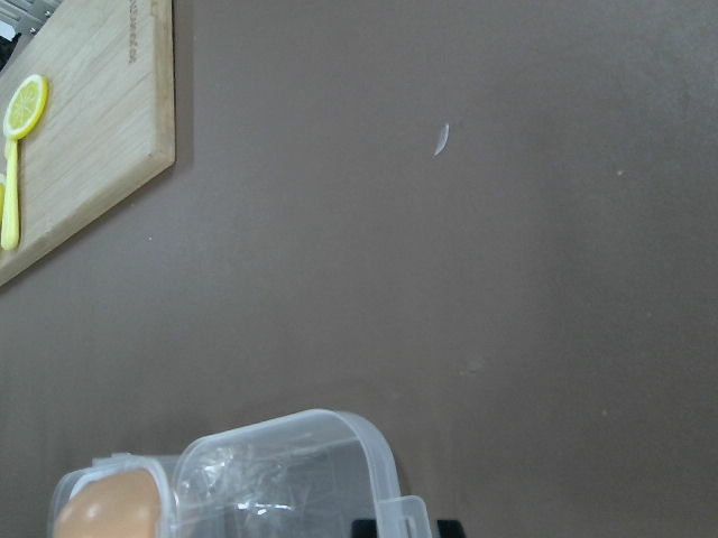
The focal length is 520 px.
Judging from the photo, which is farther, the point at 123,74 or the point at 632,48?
the point at 123,74

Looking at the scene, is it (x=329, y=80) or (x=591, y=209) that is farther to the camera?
(x=329, y=80)

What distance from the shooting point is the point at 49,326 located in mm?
407

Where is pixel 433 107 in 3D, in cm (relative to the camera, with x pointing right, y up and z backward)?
(3.1, 6.7, -21.8)

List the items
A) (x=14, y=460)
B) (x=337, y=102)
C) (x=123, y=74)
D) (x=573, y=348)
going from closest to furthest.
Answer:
(x=573, y=348) < (x=337, y=102) < (x=123, y=74) < (x=14, y=460)

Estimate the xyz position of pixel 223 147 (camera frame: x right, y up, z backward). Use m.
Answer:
(-0.081, 0.071, -0.307)

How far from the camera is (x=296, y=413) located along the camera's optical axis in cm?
23.2

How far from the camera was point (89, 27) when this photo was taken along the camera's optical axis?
429 millimetres

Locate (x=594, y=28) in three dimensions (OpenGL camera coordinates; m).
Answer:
(0.082, 0.084, -0.181)

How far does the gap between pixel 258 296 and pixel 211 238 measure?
0.06 meters

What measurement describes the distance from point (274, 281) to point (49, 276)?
27.1 centimetres

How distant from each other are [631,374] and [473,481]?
6.3 cm

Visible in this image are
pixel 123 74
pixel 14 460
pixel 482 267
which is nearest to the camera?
pixel 482 267

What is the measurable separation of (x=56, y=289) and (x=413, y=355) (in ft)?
1.10

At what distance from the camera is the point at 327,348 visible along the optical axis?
0.23 m

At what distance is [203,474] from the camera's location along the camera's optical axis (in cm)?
23.2

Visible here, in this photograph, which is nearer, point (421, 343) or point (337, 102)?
point (421, 343)

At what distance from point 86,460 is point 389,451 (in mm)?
238

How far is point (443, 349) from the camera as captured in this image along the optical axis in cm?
19.3

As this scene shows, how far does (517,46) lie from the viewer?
199 mm

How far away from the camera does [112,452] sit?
31.7 cm

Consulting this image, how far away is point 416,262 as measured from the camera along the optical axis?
20.8cm

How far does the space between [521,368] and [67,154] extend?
15.20 inches
